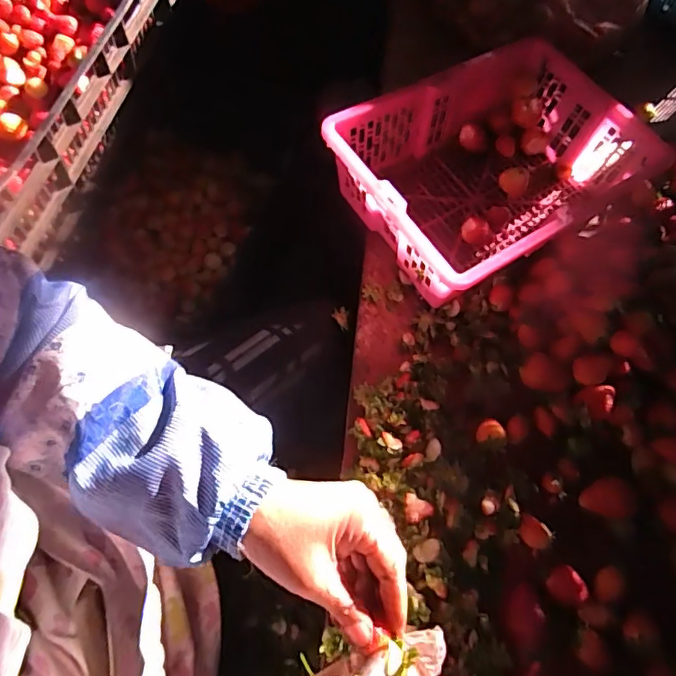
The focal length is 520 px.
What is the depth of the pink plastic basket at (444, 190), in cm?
51.7
